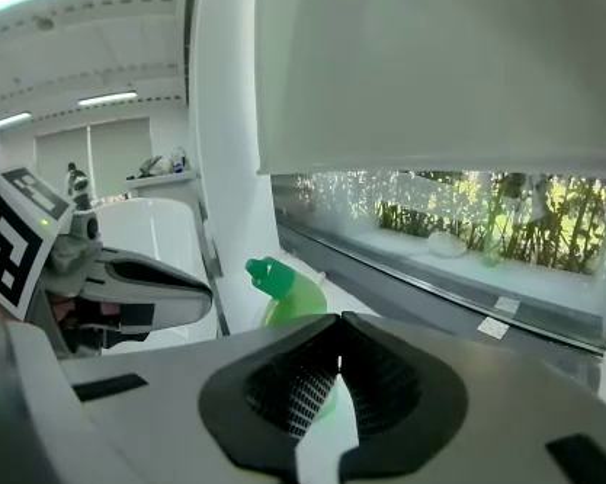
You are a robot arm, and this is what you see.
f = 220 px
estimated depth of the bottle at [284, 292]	211 mm
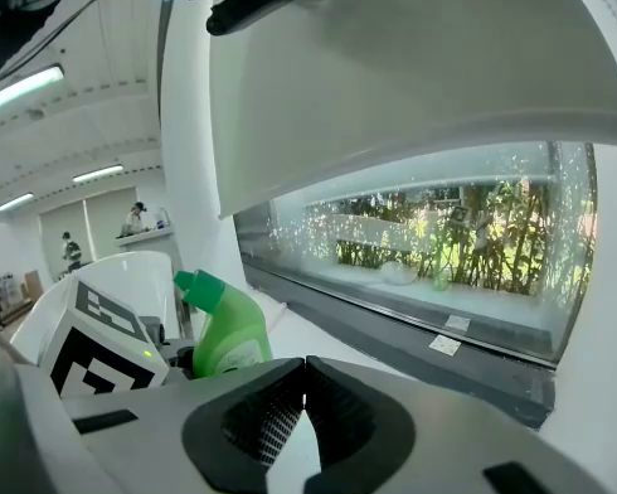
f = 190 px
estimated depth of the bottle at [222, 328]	147 mm
